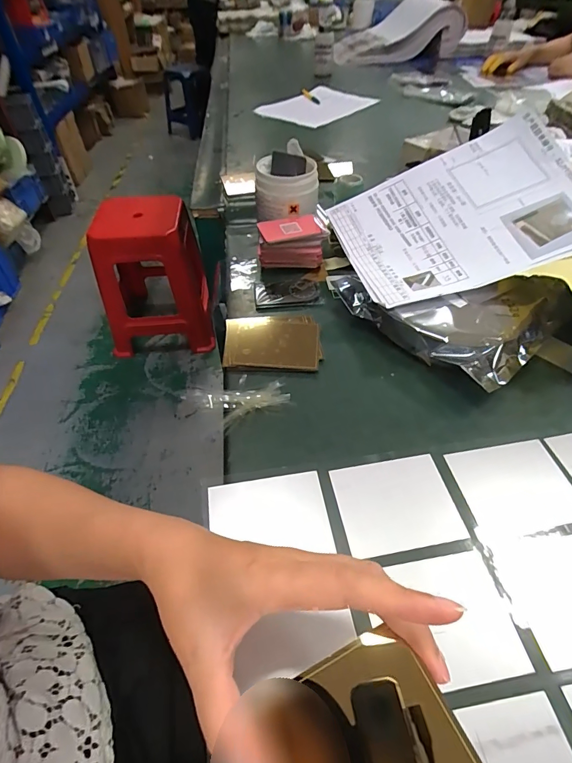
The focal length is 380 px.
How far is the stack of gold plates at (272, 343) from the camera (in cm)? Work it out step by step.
Endpoints: (224, 340), (320, 344)
Physical size ≈ 11.5 cm
Size in the image = sqrt((320 - 224)^2 + (344 - 340)^2) = 96 px
Depth = focal length * physical size / size in the image = 380 * 11.5 / 96 = 45.5 cm
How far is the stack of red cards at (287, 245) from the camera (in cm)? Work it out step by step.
Endpoints: (258, 233), (325, 233)
Physical size ≈ 9.7 cm
Size in the image = 325 - 258 = 67 px
Depth = focal length * physical size / size in the image = 380 * 9.7 / 67 = 55.0 cm
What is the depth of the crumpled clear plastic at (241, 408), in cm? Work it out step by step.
Endpoints: (179, 411), (289, 401)
Physical size ≈ 11.6 cm
Size in the image = sqrt((289 - 179)^2 + (411 - 401)^2) = 110 px
Depth = focal length * physical size / size in the image = 380 * 11.6 / 110 = 40.1 cm
